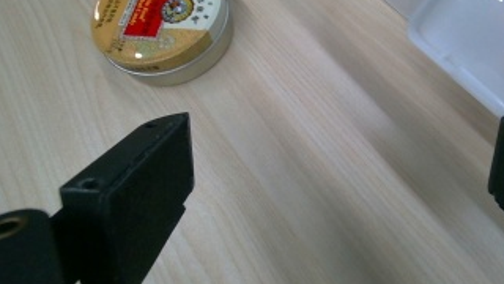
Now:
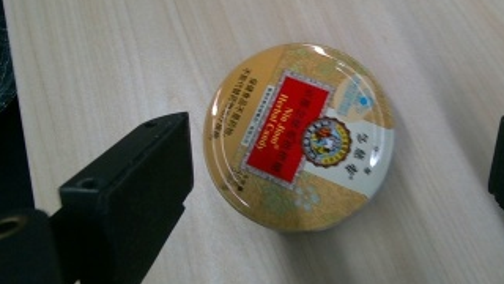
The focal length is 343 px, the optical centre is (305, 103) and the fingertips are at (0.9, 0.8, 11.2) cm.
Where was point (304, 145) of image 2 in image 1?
[162, 14]
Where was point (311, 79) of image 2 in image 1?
out of view
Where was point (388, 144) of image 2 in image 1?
out of view
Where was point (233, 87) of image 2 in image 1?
out of view
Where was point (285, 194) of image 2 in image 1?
[152, 44]
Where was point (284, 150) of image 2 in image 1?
[148, 20]
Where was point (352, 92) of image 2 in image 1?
out of view
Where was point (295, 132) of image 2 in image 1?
[155, 9]
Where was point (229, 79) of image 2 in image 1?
out of view
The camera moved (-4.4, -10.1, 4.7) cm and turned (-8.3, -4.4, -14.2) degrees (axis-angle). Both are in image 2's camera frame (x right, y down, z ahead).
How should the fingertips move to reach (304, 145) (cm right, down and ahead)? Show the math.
In image 1: (162, 14)
Lens distortion: small
Corrected for the turn = (162, 14) rotated by (8.3, 4.4, 14.2) degrees = (218, -69)
Disparity in y = -69 − 145 = -214 px
Pixels from centre = -69 − 103 = -172 px
Depth = (focal length × move down − pixels from centre × move ahead) / disparity = (343 × (-10.1) − (-172) × 4.7) / (-214) = (-3464.3 − (-808.4)) / (-214) = -2655.9 / (-214) = 12.4 cm
Right of the camera = (x − centre x) × depth / focal length = (304 − 305) × 12.4 / 343 = 0.0 cm
Down from the camera = (y − centre y) × depth / focal length = (145 − 103) × 12.4 / 343 = 1.5 cm
Offset = (right, down, depth) − fingertips = (0.0, 1.5, 12.4) − (0.9, 0.8, 11.2) = (-0.9, 0.7, 1.2) cm
Would the fingertips close on that exact spot? maybe
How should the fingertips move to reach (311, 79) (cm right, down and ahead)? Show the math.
In image 1: out of view, so can't triangulate
Estimated depth ≈ 13.0 cm
Right of the camera = (x − centre x) × depth / focal length = (311 − 305) × 13.0 / 343 = 0.2 cm
Down from the camera = (y − centre y) × depth / focal length = (79 − 103) × 13.0 / 343 = -0.9 cm
Offset = (right, down, depth) − fingertips = (0.2, -0.9, 13.0) − (0.9, 0.8, 11.2) = (-0.7, -1.7, 1.8) cm
Would the fingertips close on that exact spot? no
